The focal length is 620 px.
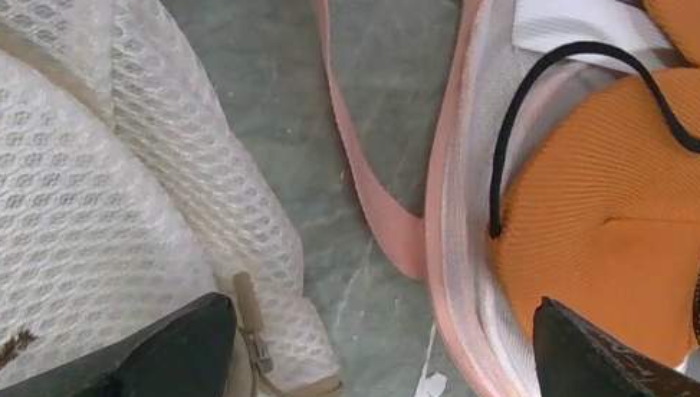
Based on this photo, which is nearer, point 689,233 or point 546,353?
point 546,353

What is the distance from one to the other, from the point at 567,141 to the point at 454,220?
0.04 m

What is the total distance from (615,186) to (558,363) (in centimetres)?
11.0

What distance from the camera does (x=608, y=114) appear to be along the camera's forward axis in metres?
0.20

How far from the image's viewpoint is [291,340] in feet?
0.58

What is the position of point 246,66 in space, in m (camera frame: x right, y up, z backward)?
(-0.029, 0.038, -0.185)

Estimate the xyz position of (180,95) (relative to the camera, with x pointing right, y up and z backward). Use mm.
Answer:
(-41, 25, -157)

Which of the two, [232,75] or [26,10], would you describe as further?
[232,75]

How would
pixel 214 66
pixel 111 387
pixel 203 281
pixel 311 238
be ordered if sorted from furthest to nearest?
pixel 311 238 → pixel 214 66 → pixel 203 281 → pixel 111 387

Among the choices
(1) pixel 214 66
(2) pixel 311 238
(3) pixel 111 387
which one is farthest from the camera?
(2) pixel 311 238

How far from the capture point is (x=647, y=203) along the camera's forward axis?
0.727ft

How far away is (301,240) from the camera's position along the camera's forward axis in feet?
0.67

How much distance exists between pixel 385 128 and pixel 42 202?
0.348 ft

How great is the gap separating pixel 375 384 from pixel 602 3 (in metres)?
0.16

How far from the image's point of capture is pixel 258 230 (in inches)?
6.87

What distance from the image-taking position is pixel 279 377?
6.71 inches

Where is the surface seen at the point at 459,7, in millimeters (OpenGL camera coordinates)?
(37, 64, -211)

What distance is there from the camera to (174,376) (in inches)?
4.47

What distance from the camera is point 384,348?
0.740 feet

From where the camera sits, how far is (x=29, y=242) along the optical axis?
0.467ft

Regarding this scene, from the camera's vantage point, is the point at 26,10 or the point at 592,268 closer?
the point at 26,10

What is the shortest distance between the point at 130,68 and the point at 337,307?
0.10 m

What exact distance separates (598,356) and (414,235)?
11.6 centimetres
